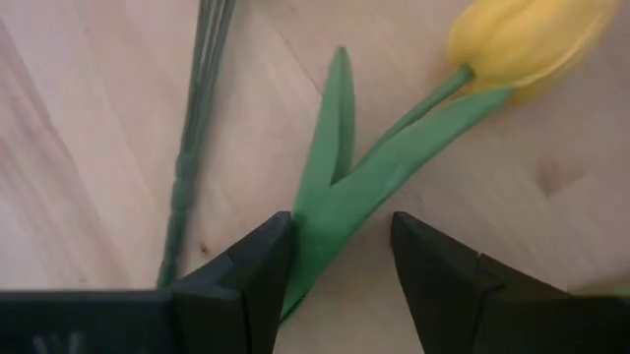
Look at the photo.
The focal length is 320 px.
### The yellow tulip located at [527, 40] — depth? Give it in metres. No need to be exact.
0.08 metres

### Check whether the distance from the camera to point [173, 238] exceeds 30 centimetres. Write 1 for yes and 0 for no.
0

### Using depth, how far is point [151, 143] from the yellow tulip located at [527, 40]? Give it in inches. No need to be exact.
5 inches

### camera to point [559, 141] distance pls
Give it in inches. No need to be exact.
4 inches

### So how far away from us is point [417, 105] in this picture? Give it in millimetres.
108 millimetres

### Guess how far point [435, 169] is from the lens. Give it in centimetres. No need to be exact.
11 centimetres

